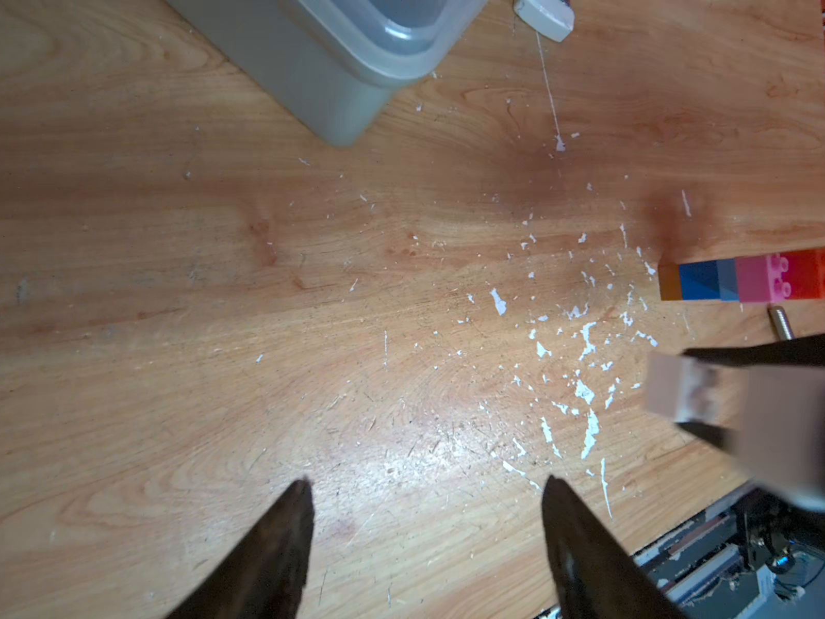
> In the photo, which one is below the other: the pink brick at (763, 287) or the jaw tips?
In the photo, the jaw tips are below the pink brick at (763, 287).
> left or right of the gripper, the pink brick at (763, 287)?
Easy: right.
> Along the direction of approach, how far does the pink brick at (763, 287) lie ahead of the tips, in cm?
15.8 cm from the fingertips.
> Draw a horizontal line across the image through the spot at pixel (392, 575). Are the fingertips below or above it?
In the image, the fingertips are above the spot at pixel (392, 575).
